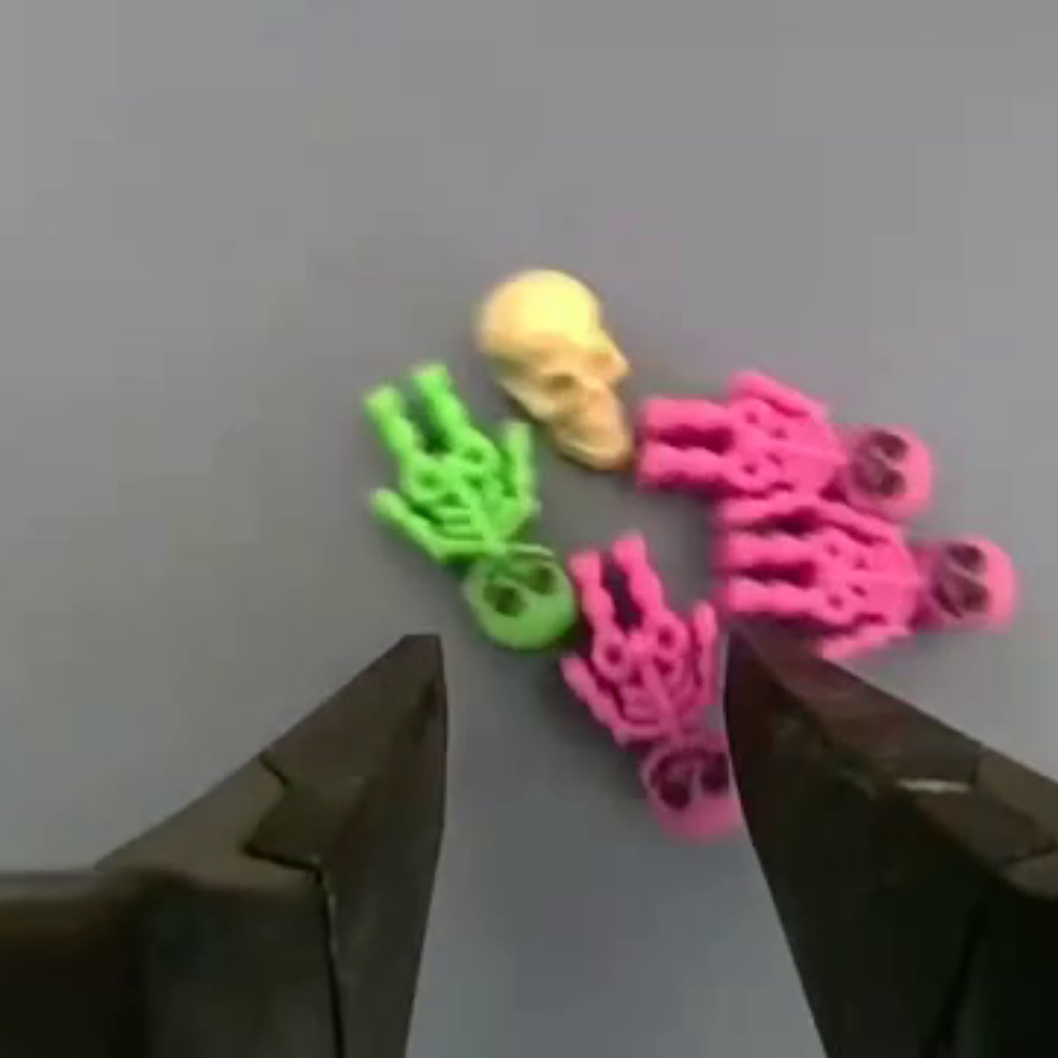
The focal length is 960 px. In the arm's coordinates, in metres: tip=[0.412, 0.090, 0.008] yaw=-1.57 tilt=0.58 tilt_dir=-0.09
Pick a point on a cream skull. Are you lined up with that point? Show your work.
Cream skull: at (548, 348)
Going straight down, the gripper lands at: (569, 696)
Gap right in the picture ≈ -0.003 m
Gap up in the picture ≈ 0.039 m
Picture right, in the arm's axes = (cos(yaw), sin(yaw)) = (cos(-1.57), sin(-1.57)) = (0.001, -1.000)
Picture up, in the arm's axes = (-sin(yaw), cos(yaw)) = (1.000, 0.001)
Move = gap right · picture right + gap up · picture up = -0.003 · (0.001, -1.000) + 0.039 · (1.000, 0.001) = (0.039, 0.003) m
Goal = tip + move = (0.412, 0.090) + (0.039, 0.003) = (0.451, 0.093) m
Length of the move = √(0.039² + 0.003²) = 0.039 m
Lined up (within 0.02 m)? 0.039 ≥ 0.02, so no
